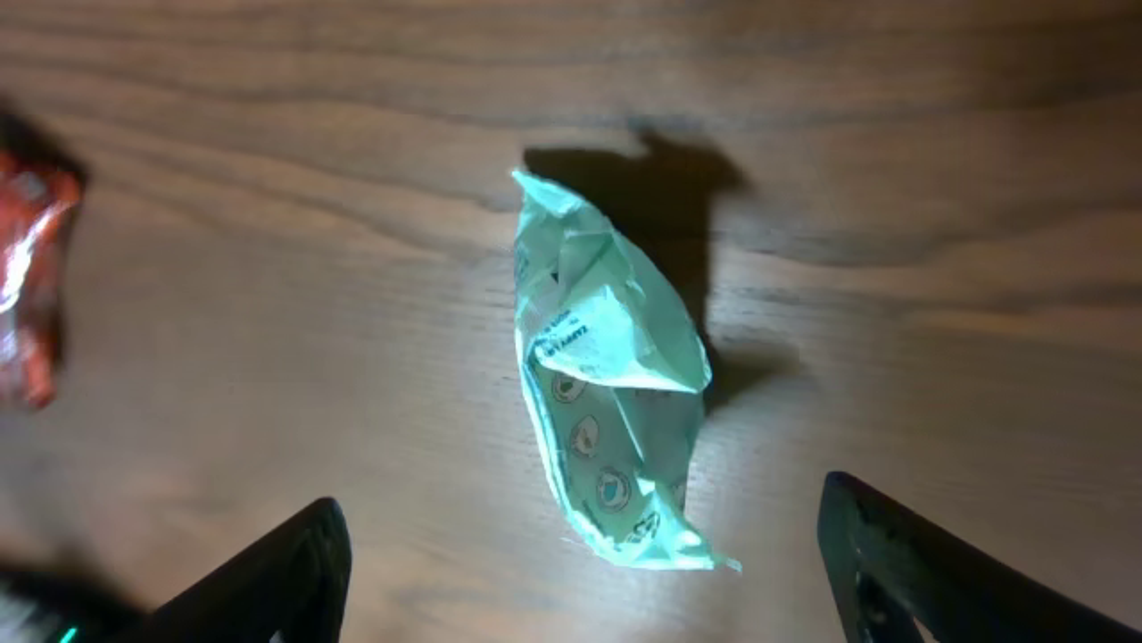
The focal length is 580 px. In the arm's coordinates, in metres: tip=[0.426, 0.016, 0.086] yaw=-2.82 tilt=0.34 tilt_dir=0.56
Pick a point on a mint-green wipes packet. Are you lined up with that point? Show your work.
Mint-green wipes packet: pixel (609, 345)
Going straight down, the gripper lands at: (631, 380)
Offset right in the image ≈ -0.006 m
Offset up in the image ≈ 0.008 m
Image right, in the arm's axes = (cos(yaw), sin(yaw)) = (cos(-2.82), sin(-2.82)) = (-0.949, -0.316)
Image up, in the arm's axes = (-sin(yaw), cos(yaw)) = (0.316, -0.949)
Move = offset right * image right + offset up * image up = -0.006 * (-0.949, -0.316) + 0.008 * (0.316, -0.949) = (0.008, -0.006) m
Target = tip + move = (0.426, 0.016) + (0.008, -0.006) = (0.434, 0.010) m
Distance to move = sqrt(0.008^2 + (-0.006)^2) = 0.010 m
Lined up (within 0.02 m)? 0.010 < 0.02, so yes
